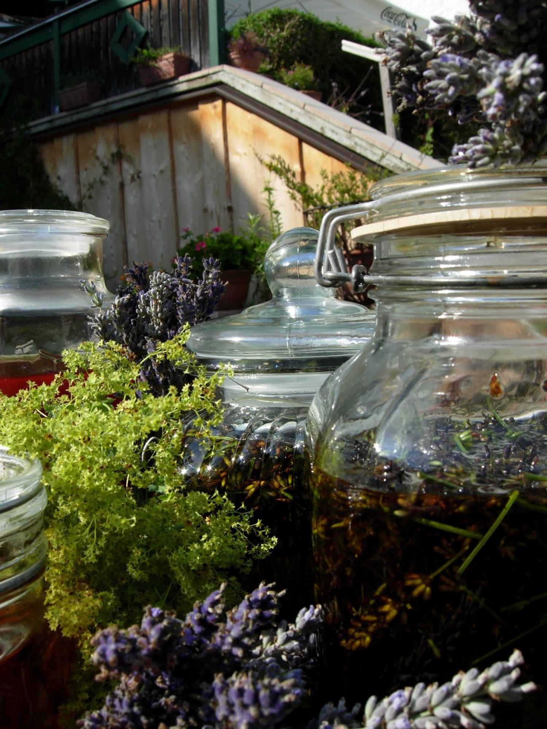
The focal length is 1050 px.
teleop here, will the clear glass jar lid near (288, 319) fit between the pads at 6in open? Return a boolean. true
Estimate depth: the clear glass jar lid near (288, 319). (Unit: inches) 26.8in
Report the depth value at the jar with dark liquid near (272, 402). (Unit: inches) 25.9in
